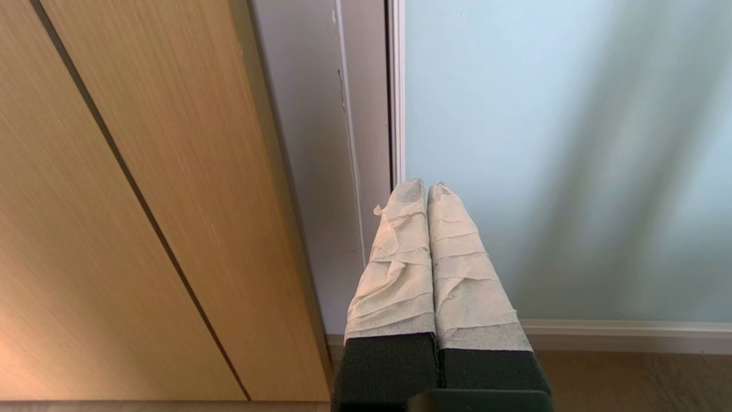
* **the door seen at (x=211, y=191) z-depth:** 18.9 inches
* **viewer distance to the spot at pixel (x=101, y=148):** 17.9 inches
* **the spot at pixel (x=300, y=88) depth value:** 20.2 inches
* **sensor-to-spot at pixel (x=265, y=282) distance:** 22.8 inches
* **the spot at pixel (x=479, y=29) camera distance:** 19.0 inches
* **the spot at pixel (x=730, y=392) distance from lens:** 30.6 inches
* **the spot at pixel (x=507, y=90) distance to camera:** 20.7 inches
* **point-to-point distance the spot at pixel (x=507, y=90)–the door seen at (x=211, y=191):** 15.0 inches
